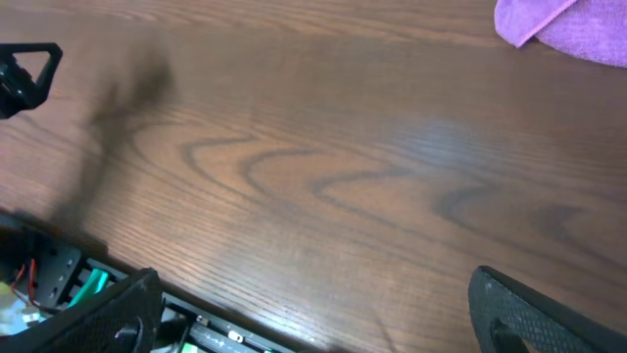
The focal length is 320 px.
the purple cloth @ (580, 25) along-axis offset from the fingertips ... 29.7 centimeters.
gripper aim correction toward the purple cloth @ (580, 25) ... 28.2 centimeters to the right and 7.6 centimeters up.
